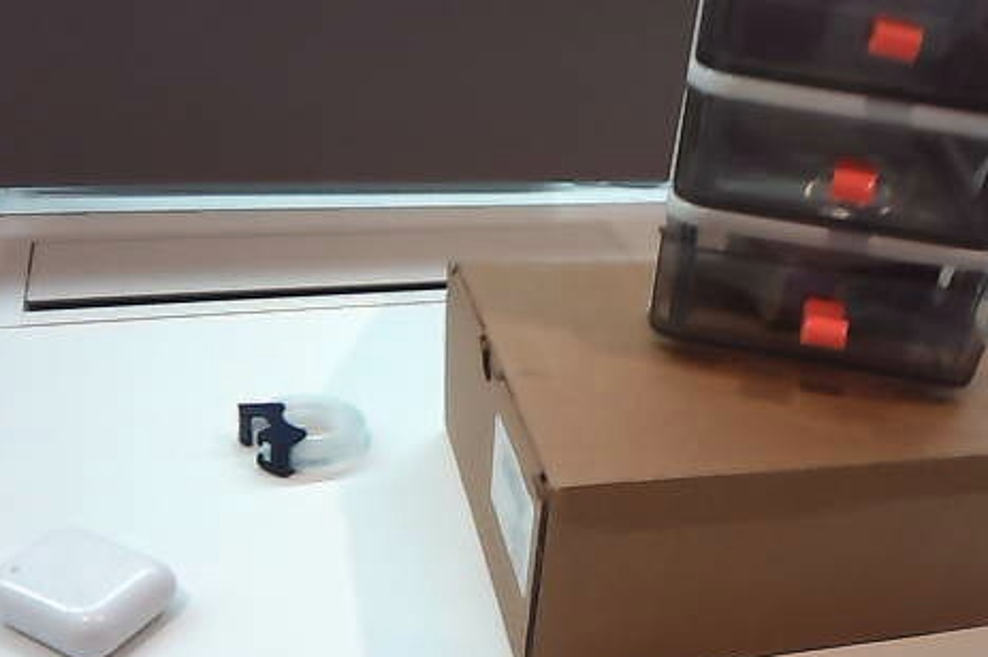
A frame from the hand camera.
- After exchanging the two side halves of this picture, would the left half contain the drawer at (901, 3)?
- yes
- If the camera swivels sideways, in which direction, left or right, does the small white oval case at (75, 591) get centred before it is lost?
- left
